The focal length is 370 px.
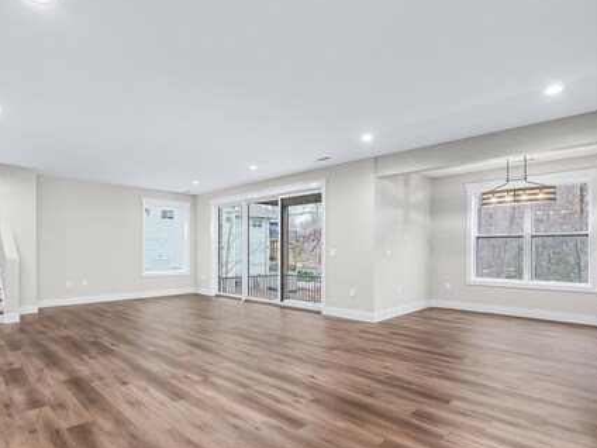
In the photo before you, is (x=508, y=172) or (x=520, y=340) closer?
(x=520, y=340)

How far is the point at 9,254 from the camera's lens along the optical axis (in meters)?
5.75

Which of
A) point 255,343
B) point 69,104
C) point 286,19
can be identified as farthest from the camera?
point 255,343

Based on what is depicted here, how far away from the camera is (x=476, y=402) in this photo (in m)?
2.81

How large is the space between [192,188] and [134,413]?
6.62 metres

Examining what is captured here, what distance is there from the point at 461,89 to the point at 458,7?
1266mm

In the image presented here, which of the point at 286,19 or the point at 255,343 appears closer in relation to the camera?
the point at 286,19

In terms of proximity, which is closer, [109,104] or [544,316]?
[109,104]

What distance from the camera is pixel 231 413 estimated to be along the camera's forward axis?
99.6 inches

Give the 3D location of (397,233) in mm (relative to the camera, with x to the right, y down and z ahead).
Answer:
(1711, 181, 6516)

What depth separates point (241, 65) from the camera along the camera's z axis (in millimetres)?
3004

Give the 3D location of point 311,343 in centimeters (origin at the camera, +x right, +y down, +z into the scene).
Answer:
(16, 150, 451)

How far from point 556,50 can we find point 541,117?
5.17ft

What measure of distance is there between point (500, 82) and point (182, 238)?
25.7 ft

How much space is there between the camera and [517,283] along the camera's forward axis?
647 centimetres

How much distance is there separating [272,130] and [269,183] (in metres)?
3.13

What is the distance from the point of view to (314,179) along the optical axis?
6809 millimetres

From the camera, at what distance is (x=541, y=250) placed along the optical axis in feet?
20.9

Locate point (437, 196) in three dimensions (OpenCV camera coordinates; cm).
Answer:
(273, -52, 750)

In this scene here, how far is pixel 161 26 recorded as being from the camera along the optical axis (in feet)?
8.08

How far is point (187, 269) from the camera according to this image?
367 inches

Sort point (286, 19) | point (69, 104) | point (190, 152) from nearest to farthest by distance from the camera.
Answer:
point (286, 19)
point (69, 104)
point (190, 152)

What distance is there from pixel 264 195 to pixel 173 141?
3.01 meters
